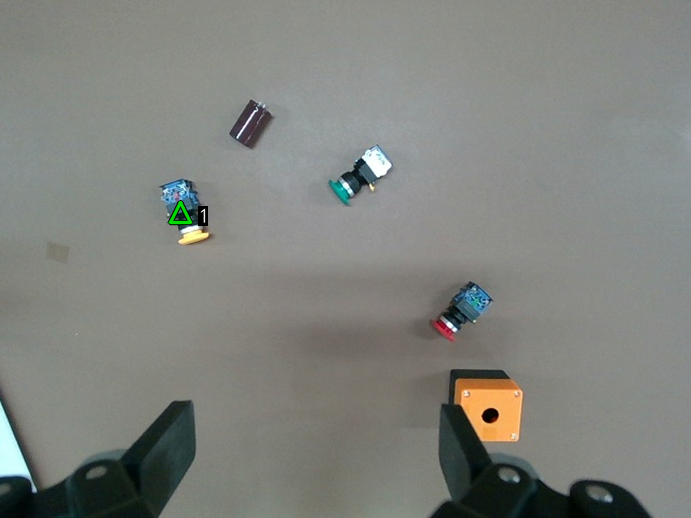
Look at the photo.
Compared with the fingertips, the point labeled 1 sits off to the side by 0.196 meters to the left.
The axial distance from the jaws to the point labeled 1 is 0.374 meters.
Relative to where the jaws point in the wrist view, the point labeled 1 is 0.079 meters up.
